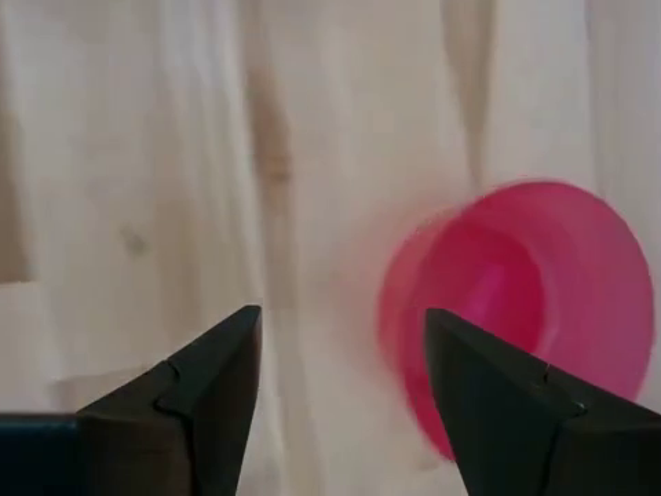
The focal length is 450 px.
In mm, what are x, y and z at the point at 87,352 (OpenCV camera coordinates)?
(-96, 41, 171)

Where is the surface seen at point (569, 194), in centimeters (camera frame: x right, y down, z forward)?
(9.6, -2.1, 18.4)

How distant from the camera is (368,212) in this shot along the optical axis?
204 millimetres

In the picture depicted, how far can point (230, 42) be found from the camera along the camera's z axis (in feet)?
0.596

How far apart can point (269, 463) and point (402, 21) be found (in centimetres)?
20.8

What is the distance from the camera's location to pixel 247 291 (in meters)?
0.189

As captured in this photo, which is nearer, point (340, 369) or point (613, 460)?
point (613, 460)

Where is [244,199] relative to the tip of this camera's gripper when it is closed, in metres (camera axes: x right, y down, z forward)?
(-0.041, -0.041, 0.077)

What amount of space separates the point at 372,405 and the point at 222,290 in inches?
3.51

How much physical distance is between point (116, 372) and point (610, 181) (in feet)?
0.857

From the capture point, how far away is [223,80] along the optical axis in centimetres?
18.2

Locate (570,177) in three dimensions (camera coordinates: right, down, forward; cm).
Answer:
(12.4, -3.7, 23.6)

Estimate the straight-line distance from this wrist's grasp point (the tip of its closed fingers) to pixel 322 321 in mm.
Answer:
91

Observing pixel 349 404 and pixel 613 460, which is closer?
pixel 613 460

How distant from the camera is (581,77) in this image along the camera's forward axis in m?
0.235

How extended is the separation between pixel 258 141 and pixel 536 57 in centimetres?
14.7

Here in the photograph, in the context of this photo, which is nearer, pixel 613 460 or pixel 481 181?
pixel 613 460

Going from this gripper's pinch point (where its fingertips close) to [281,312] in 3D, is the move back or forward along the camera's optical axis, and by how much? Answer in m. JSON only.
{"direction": "forward", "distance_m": 0.084}

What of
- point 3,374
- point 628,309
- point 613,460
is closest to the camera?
point 613,460

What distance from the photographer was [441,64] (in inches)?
8.30

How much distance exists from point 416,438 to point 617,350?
100mm

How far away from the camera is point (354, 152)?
0.200 metres

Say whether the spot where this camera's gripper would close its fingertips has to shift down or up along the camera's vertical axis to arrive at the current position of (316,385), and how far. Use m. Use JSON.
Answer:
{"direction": "down", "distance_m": 0.042}

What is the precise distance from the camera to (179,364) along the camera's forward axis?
0.239 feet

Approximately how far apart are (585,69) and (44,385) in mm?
292

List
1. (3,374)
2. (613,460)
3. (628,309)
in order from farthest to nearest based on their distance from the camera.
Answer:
(628,309) → (3,374) → (613,460)

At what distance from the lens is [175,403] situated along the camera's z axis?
61mm
